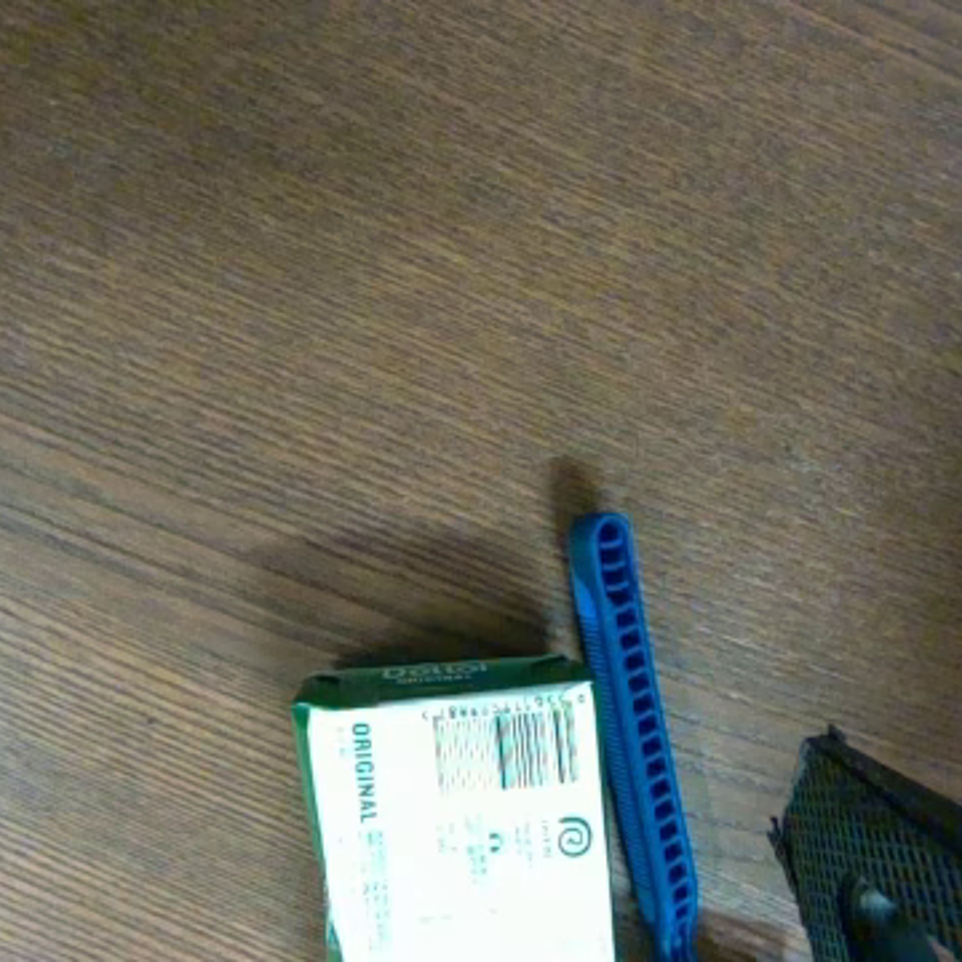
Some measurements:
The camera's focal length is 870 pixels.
To reach the green-and-white carton near 452,776, the blue comb-like strip would have to move horizontally in the image, toward the left.
Considering only the image's vertical axis, the way the green-and-white carton near 452,776 lies from the blue comb-like strip is down.
